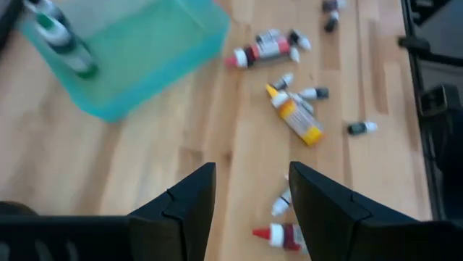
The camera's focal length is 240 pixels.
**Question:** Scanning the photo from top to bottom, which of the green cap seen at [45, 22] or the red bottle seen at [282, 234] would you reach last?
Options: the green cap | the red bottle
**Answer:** the red bottle

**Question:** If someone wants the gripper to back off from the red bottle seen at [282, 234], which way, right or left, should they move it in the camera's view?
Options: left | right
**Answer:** left

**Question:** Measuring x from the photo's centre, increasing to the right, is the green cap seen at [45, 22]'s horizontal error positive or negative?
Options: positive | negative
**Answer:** negative

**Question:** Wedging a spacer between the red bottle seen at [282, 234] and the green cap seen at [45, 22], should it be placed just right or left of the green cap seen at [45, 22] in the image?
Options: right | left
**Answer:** right

